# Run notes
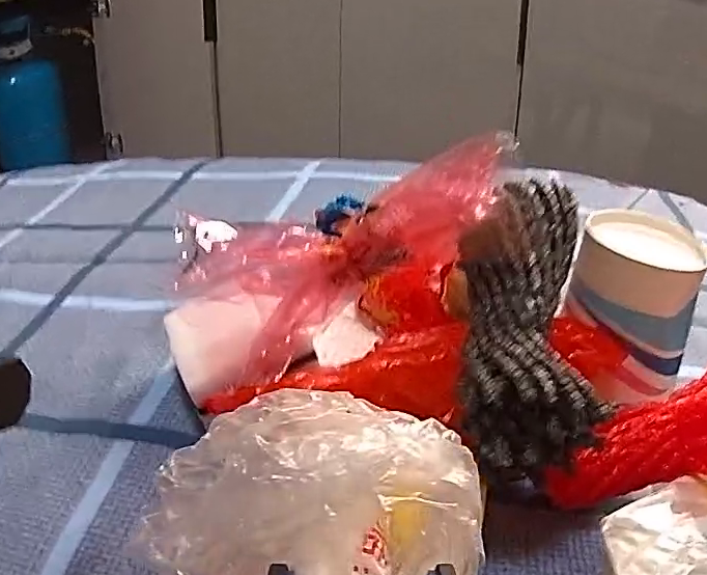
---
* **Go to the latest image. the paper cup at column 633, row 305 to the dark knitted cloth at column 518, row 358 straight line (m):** 0.07
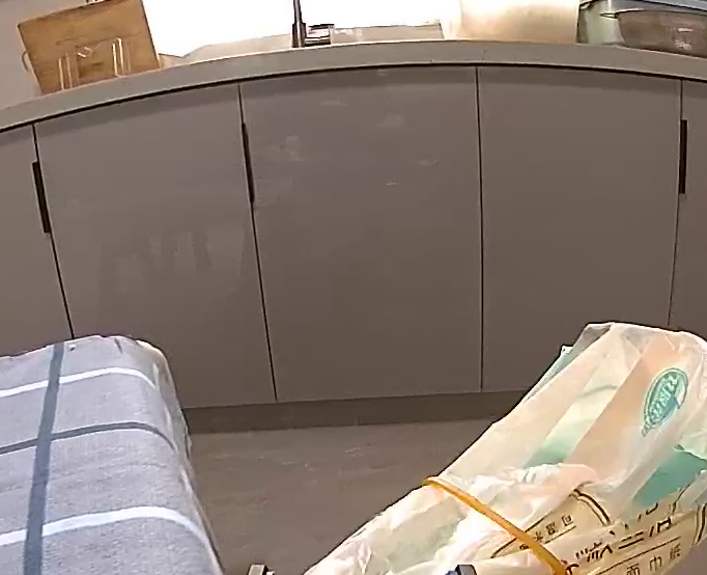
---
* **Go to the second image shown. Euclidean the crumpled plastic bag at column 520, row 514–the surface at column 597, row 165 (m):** 1.13
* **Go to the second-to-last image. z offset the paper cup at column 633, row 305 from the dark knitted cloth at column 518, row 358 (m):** 0.04
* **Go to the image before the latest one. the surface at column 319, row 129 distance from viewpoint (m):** 1.53
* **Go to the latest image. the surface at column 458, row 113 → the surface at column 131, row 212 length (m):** 0.64
